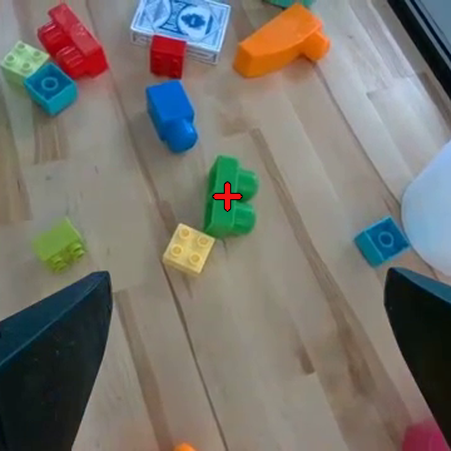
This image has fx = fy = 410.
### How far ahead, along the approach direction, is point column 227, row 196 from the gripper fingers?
225 mm

